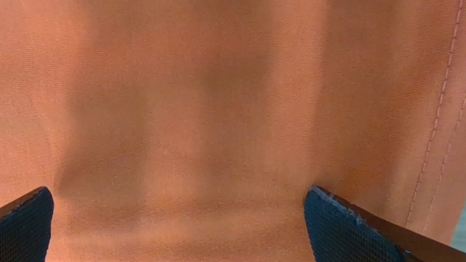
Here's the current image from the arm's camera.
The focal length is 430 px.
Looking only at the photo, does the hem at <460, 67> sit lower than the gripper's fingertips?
no
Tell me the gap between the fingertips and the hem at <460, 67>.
3.8 inches
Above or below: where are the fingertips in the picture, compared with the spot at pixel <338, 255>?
above
